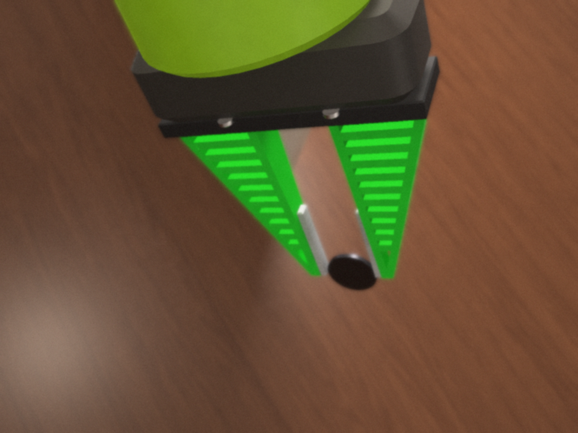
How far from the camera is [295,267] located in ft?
3.93

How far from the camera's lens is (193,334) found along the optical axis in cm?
109.7

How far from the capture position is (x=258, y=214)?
0.22 metres

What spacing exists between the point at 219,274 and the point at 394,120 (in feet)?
3.32

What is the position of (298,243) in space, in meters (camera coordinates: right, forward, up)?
(0.004, 0.229, -0.010)

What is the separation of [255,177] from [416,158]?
5.6 centimetres

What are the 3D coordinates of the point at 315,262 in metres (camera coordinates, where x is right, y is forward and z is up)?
(0.010, 0.235, -0.017)

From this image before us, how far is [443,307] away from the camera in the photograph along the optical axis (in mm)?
1227

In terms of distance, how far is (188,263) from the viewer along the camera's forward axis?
1156 mm

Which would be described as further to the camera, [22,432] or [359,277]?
[22,432]

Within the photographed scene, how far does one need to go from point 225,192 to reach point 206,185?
4.0 cm

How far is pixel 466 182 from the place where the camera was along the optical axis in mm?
1382

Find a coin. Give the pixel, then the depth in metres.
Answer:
(352,272), 0.235 metres

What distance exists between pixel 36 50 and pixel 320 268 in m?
1.25

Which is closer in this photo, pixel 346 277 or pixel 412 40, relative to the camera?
pixel 412 40

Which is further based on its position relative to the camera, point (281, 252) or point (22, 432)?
point (281, 252)

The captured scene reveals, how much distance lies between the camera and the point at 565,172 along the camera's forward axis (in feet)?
4.79

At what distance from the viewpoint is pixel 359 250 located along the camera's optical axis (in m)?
1.25
